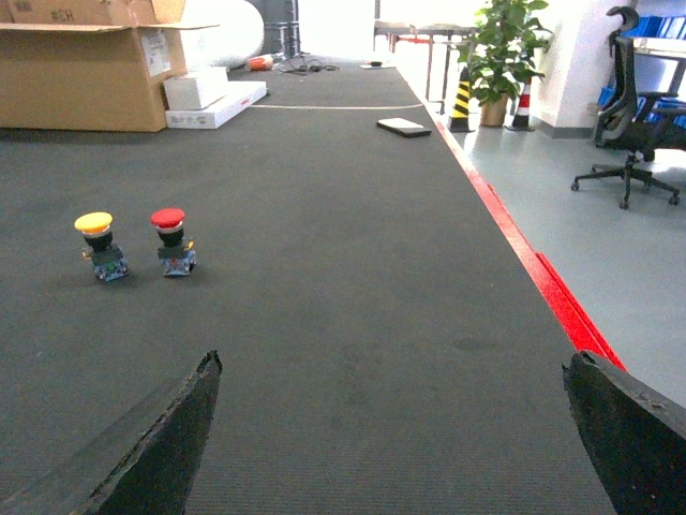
you're the gripper. is the dark conveyor belt seen at (387, 338) less than 80 centimeters from your fingertips?
A: No
B: Yes

B

